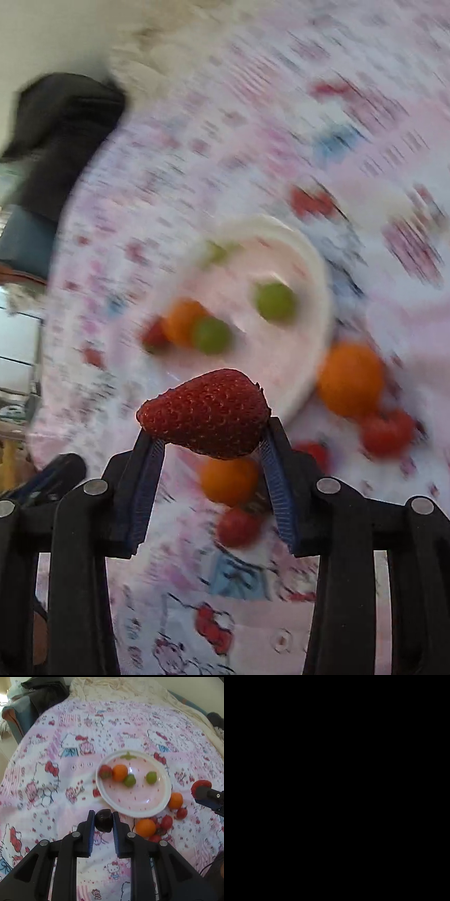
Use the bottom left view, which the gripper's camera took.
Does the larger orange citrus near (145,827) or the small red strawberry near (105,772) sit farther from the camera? small red strawberry
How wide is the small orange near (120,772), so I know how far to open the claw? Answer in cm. 4
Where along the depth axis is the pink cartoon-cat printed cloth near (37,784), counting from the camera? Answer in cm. 23
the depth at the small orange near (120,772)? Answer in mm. 243
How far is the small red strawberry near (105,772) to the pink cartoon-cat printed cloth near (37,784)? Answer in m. 0.17
